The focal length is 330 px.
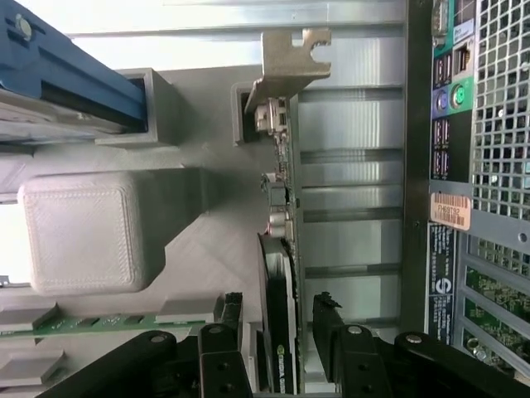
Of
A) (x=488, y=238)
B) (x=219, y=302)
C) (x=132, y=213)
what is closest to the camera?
(x=132, y=213)

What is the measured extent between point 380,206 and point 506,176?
8.6 centimetres

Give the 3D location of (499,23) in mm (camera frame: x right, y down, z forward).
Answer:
(102, -78, 140)

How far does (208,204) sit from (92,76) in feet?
0.370

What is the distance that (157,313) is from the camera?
0.214 meters

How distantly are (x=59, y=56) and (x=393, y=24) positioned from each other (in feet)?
0.631

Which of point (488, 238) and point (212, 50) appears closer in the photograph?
point (488, 238)

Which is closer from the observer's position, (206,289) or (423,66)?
(423,66)

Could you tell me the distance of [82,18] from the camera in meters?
0.203

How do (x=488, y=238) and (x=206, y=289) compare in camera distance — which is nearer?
(x=488, y=238)

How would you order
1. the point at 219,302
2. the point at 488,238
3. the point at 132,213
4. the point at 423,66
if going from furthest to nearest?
1. the point at 219,302
2. the point at 423,66
3. the point at 488,238
4. the point at 132,213

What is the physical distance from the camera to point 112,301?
21.5cm

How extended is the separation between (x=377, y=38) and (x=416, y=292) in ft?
0.541

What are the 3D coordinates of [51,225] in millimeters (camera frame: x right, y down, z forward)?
(-47, 5, 71)

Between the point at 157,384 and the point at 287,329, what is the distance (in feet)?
0.220

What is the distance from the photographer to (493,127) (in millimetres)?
146

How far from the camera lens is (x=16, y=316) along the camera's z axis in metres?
0.202

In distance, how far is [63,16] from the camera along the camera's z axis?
0.202 meters

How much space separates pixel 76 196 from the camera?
71 mm

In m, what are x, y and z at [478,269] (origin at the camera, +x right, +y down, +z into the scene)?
(0.125, 0.039, 0.188)

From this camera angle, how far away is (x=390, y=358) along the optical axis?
9.5cm

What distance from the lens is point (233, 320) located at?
4.56 inches

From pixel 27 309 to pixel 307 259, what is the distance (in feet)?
0.614
